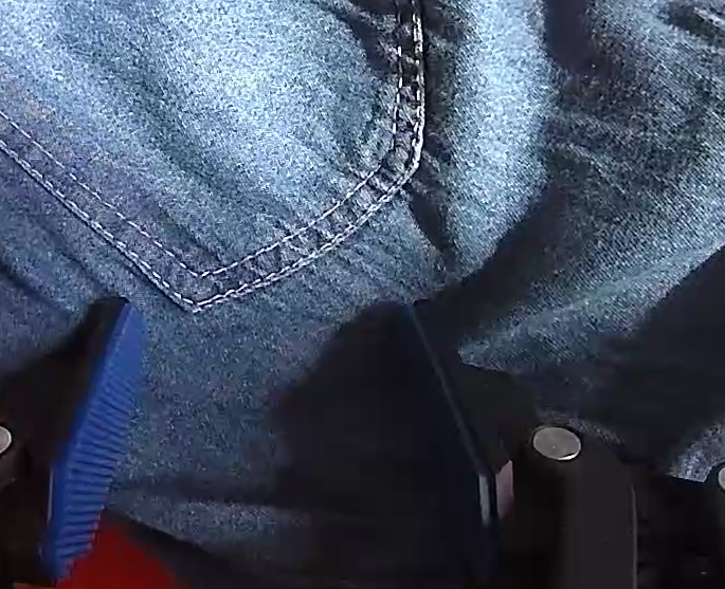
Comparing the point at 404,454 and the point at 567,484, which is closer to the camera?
the point at 567,484

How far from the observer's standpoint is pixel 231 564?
108mm

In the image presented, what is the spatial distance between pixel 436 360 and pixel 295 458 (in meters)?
0.03

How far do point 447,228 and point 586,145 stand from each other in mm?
29

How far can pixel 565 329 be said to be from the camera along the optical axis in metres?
0.11

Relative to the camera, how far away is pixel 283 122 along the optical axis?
0.381ft

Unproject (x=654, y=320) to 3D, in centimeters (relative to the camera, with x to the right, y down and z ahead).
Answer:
(5.1, 0.7, 10.6)

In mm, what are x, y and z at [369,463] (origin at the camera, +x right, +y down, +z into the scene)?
(2, 29, 107)

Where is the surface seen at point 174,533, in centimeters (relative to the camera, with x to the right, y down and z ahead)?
(-3.2, 4.5, 10.9)

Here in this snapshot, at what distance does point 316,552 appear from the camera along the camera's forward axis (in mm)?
104

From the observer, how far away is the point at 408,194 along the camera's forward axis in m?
0.12

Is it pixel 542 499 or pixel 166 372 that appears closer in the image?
pixel 542 499

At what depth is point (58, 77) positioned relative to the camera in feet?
0.37

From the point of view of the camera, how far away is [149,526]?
0.11 metres

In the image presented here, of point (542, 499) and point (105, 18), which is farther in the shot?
point (105, 18)

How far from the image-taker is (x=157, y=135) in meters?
0.11

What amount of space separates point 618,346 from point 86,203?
0.10m

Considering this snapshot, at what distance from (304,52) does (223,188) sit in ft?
0.10

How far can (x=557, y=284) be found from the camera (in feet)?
0.35

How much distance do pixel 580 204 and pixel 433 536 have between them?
6.0 centimetres
